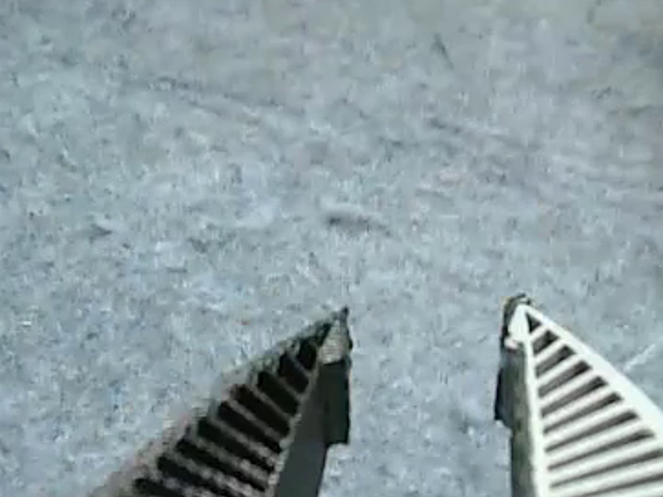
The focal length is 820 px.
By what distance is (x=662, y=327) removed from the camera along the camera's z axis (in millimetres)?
205

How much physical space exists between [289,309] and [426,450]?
0.164ft

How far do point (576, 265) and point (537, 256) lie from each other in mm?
10

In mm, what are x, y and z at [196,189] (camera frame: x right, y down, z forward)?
(-38, -17, 234)

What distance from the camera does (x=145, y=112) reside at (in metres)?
0.25

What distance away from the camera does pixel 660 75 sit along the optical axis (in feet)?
0.80

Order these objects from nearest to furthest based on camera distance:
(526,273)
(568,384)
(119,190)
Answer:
1. (568,384)
2. (526,273)
3. (119,190)

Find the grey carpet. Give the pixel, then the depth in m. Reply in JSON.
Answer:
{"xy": [88, 42], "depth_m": 0.263}

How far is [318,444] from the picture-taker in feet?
0.38

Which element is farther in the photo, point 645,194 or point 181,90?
point 181,90

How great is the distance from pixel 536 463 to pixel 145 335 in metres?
0.14

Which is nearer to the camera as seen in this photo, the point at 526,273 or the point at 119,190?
the point at 526,273

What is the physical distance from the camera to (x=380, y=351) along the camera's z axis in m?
0.21

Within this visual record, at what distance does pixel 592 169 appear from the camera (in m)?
0.23

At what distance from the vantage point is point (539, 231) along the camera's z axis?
0.22 meters

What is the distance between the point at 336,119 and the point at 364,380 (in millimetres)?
81

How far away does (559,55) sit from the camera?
24.9 centimetres

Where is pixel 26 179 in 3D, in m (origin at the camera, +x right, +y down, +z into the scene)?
(-0.085, -0.019, 0.239)
